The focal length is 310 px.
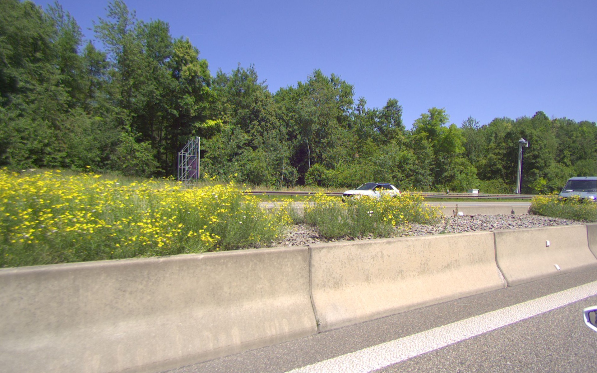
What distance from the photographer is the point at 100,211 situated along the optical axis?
2909 mm

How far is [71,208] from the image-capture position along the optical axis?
2.88 m

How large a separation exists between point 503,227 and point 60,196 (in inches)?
293

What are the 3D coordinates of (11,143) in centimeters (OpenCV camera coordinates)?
(-2100, -314, 2225)

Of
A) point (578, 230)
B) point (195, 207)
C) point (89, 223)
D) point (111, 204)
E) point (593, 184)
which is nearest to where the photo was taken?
point (89, 223)

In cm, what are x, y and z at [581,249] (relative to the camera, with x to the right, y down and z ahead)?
(594, 124, 648)

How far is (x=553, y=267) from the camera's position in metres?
5.64

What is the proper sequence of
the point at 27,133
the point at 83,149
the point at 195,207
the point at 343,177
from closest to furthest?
the point at 195,207 < the point at 27,133 < the point at 83,149 < the point at 343,177

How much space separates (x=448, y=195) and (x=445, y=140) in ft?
56.7

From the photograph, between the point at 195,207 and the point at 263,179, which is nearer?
the point at 195,207

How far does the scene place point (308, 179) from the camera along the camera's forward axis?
3795 cm

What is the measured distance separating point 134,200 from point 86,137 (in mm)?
30885

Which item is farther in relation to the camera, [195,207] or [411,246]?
[411,246]

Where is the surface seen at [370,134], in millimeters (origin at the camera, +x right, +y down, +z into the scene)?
(11607, -8718, 50802)

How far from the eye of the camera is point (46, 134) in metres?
23.5

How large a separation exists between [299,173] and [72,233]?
3955cm

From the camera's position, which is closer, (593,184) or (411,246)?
(411,246)

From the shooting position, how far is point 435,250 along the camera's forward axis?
4.29 metres

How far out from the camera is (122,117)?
30.9 metres

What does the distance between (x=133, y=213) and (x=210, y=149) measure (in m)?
31.1

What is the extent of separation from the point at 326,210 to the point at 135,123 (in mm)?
35791

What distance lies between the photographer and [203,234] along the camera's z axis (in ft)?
11.0

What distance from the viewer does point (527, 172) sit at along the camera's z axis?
5244 centimetres
